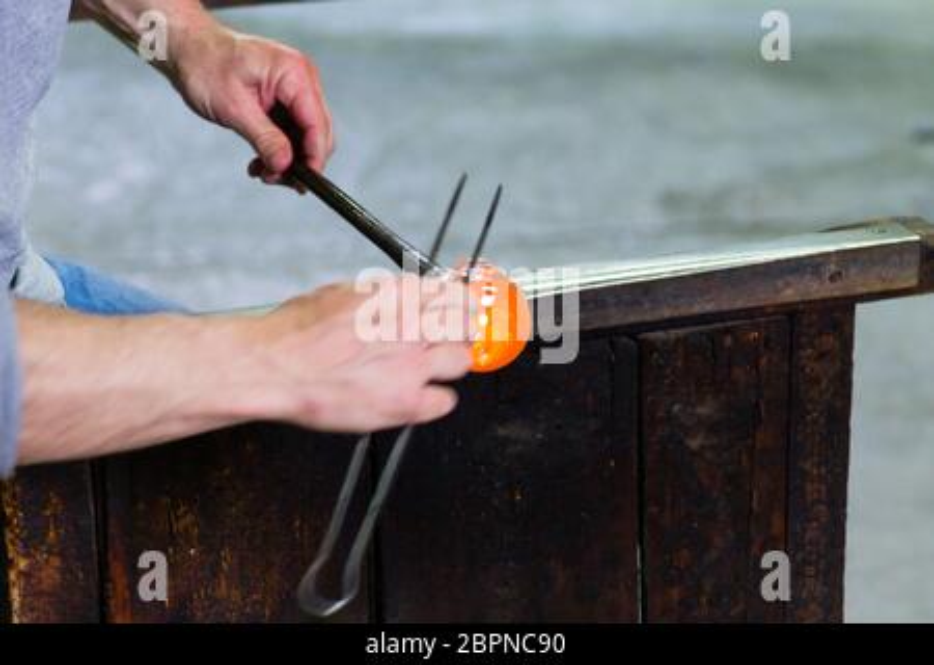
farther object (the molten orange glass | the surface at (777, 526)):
surface at (777, 526)
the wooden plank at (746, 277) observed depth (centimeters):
205
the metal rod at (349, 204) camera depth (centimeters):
196
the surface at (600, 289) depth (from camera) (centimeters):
202
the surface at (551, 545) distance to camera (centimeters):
209
